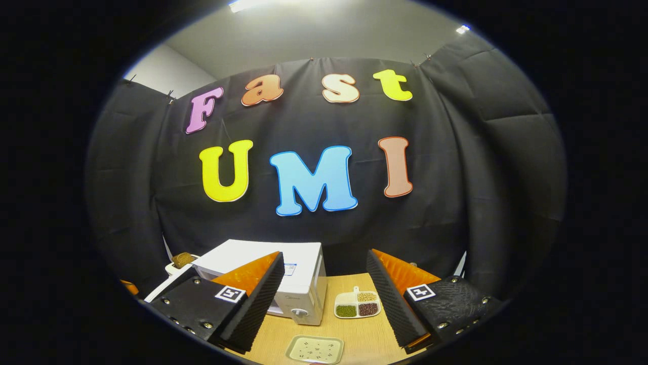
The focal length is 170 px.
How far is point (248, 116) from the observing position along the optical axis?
26.72 inches

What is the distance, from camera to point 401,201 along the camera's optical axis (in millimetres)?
672

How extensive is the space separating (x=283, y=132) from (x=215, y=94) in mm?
603

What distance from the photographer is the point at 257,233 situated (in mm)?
679

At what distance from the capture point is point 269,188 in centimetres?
68.1

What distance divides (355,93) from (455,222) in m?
0.92

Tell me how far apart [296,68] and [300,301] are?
1160 millimetres

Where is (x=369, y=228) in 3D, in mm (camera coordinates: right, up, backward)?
(198, -215, -680)

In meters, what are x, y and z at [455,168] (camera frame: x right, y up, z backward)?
(0.670, 0.103, -0.620)

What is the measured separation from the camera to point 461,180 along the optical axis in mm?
610

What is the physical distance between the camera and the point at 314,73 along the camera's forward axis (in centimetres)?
69.0

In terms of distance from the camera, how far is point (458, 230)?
0.61 metres

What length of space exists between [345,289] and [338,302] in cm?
8.8

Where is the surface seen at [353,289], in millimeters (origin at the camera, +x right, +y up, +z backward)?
(120, -501, -551)

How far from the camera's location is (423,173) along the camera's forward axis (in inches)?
26.04

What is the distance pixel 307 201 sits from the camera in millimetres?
681

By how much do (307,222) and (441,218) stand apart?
0.67m

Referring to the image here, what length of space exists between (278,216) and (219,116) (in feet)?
2.29
